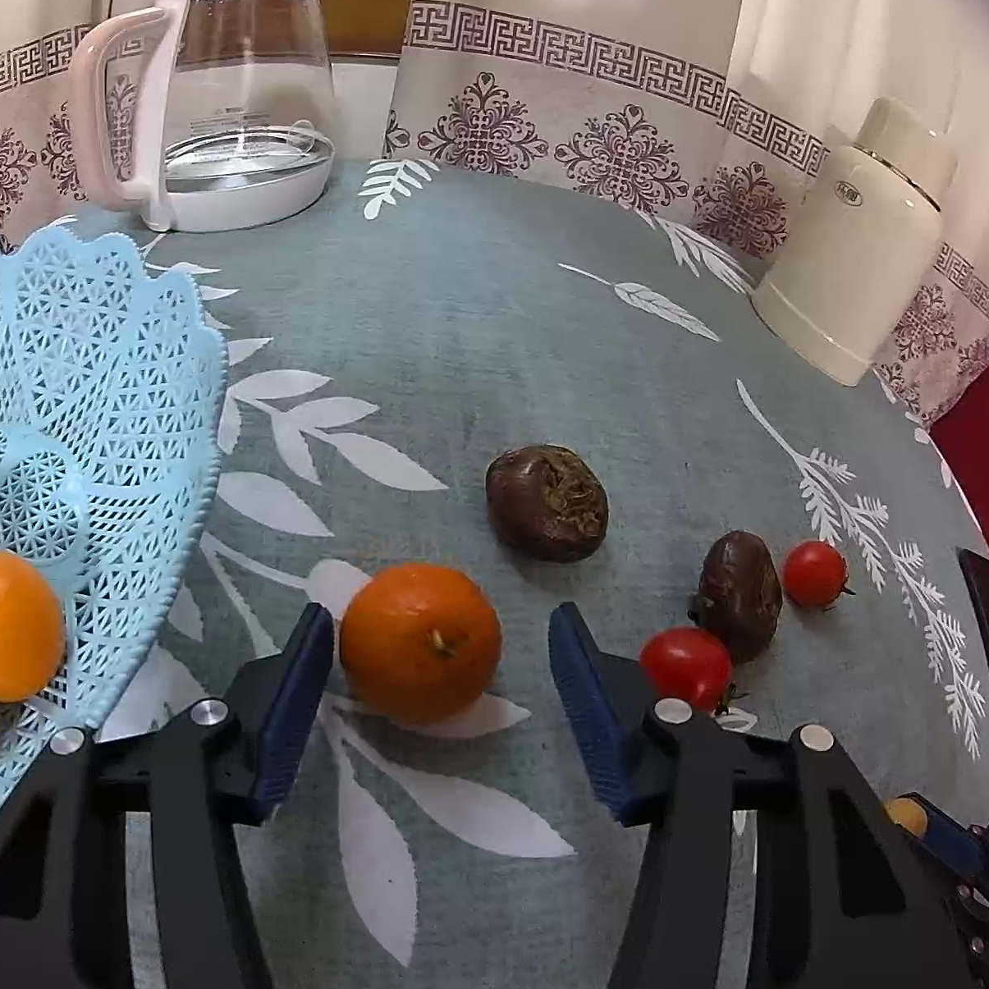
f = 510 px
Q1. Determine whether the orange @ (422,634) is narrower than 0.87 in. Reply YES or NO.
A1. NO

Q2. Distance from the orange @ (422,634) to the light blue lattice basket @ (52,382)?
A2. 6.7 in

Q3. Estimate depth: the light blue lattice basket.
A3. 6.0 in

